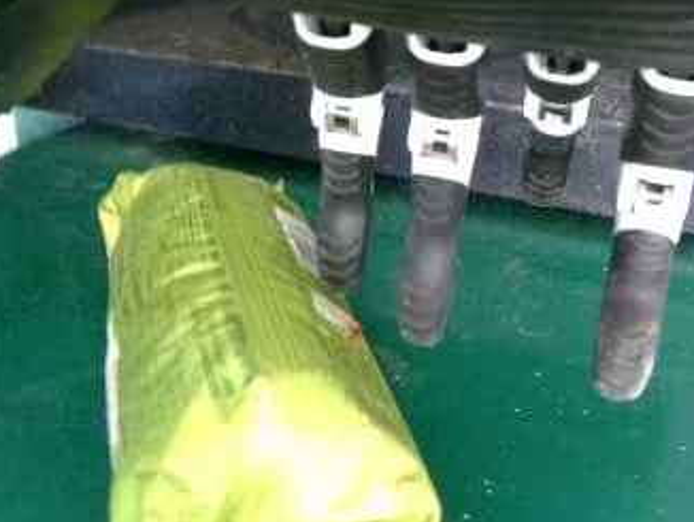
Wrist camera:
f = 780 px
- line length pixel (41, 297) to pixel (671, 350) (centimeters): 19.0
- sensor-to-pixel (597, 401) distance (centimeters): 19.1
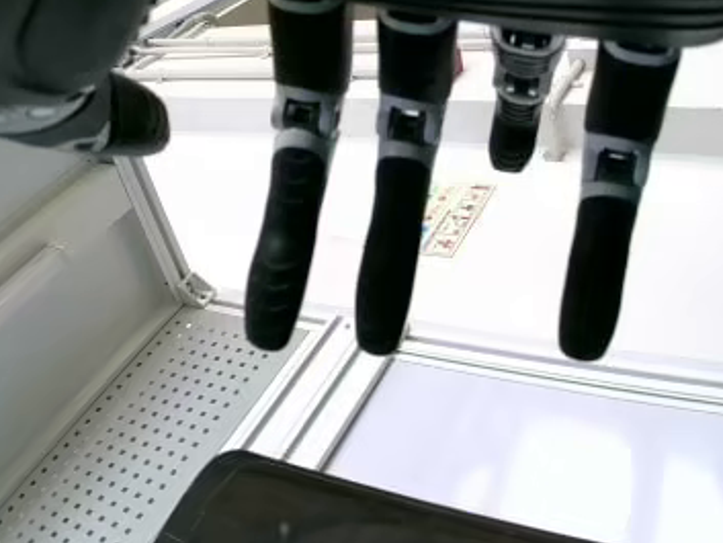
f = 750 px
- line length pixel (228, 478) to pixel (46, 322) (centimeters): 78.2
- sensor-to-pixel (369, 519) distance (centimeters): 22.0
